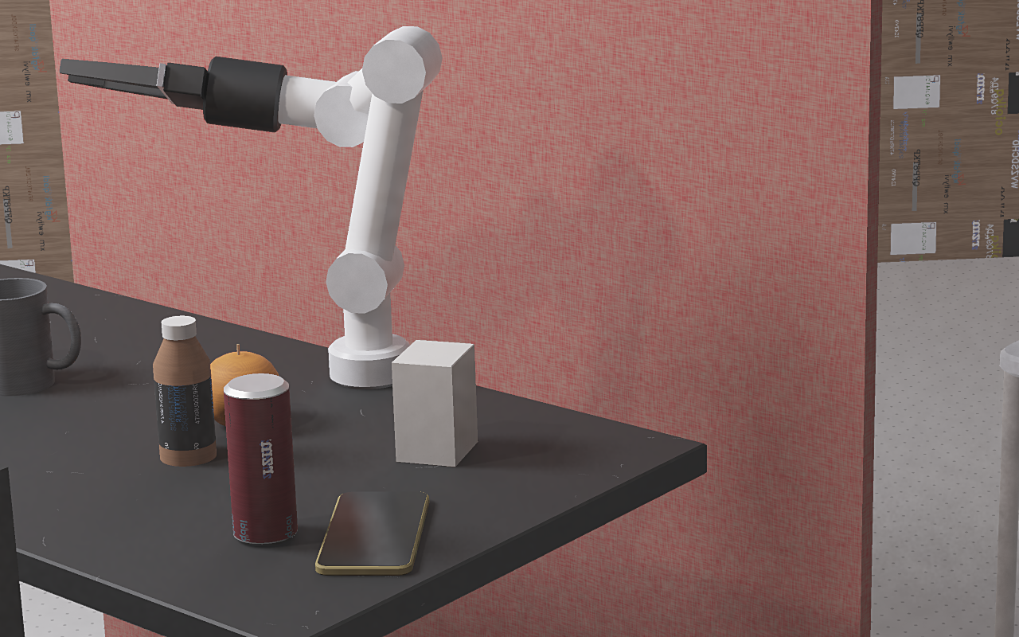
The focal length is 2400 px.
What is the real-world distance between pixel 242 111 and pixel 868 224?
607mm

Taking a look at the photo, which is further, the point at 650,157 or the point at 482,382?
the point at 482,382

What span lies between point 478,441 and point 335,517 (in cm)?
22.5

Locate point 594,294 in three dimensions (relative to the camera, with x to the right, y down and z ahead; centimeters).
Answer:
(8.9, -2.6, 253.5)

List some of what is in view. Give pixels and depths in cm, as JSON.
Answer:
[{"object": "bottle", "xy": [184, 396], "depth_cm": 212.2}, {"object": "box", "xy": [435, 403], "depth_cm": 210.7}]

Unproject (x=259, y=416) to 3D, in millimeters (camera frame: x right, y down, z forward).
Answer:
(-200, 79, 1925)

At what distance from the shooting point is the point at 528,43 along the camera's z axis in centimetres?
250.7

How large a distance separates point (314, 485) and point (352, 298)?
0.885 feet

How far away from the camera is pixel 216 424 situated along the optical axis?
2.245m

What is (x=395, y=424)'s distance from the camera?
212.5cm

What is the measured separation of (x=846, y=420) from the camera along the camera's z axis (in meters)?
2.362

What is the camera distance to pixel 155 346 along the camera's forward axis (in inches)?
97.29

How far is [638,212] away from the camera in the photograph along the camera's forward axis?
97.14 inches

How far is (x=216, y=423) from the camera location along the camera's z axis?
224.7 cm

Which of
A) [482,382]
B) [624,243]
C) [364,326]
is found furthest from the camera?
[482,382]

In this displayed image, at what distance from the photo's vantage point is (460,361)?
2.114 meters

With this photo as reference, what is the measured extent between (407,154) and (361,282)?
131 mm

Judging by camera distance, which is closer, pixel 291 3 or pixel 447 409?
pixel 447 409
